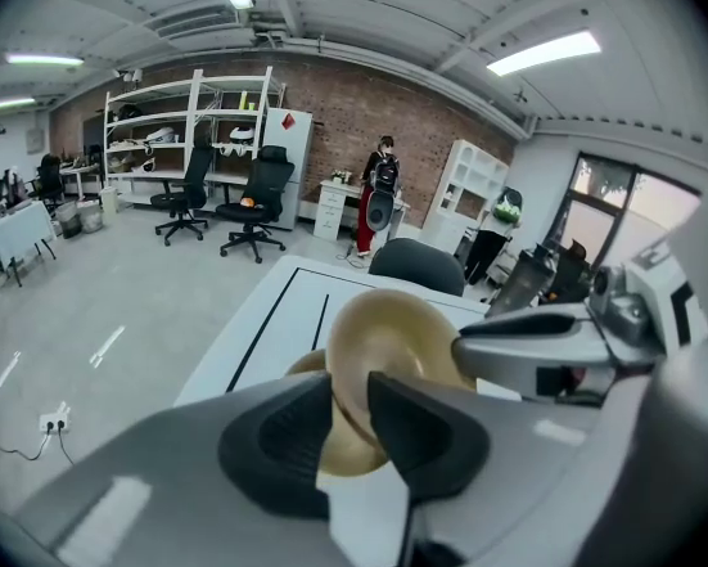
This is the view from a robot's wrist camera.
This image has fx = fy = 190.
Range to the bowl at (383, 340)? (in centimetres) 15.5 centimetres
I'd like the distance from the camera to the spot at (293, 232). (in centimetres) 255.4 centimetres
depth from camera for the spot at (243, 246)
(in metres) 1.921 metres
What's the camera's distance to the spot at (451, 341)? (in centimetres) 15.0 centimetres
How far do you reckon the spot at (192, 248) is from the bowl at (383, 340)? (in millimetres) 2280 millimetres
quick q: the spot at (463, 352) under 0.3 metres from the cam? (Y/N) Y
